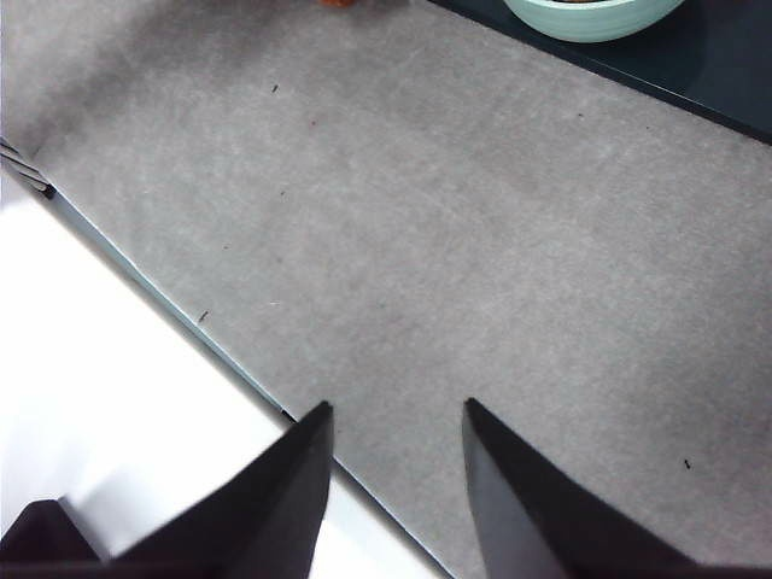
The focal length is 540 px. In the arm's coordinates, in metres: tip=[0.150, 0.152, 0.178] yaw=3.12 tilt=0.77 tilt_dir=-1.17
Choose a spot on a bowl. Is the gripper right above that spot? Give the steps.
Bowl: at (591, 19)
Spot straight below the gripper: (513, 444)
Error right in the picture ≈ 0.054 m
Error up in the picture ≈ 0.182 m
Picture right, in the arm's axes = (cos(yaw), sin(yaw)) = (cos(3.12), sin(3.12)) = (-1.000, 0.022)
Picture up, in the arm's axes = (-sin(yaw), cos(yaw)) = (-0.022, -1.000)
Move = error right · picture right + error up · picture up = 0.054 · (-1.000, 0.022) + 0.182 · (-0.022, -1.000) = (-0.058, -0.181) m
Goal = tip + move = (0.150, 0.152) + (-0.058, -0.181) = (0.092, -0.029) m
Distance to move = √((-0.058)² + (-0.181)²) = 0.190 m
Lined up (within 0.02 m)? 0.190 ≥ 0.02, so no
